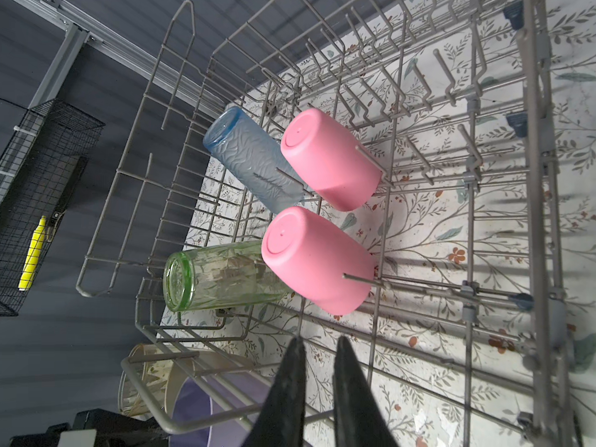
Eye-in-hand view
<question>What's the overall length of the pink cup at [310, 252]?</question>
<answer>11.8 centimetres</answer>
